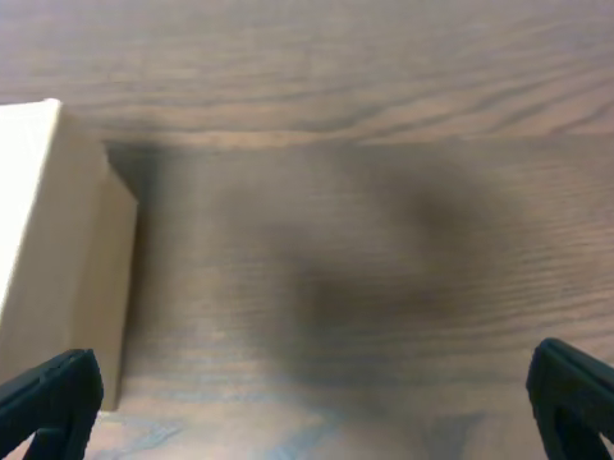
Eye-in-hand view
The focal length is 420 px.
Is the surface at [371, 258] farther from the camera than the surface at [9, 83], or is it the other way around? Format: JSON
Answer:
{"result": "surface at [9, 83]"}
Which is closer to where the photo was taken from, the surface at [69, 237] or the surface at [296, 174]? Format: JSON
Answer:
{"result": "surface at [69, 237]"}
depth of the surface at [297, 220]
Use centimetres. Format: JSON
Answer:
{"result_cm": 27.1}
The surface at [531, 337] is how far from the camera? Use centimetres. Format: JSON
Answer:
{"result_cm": 23.4}
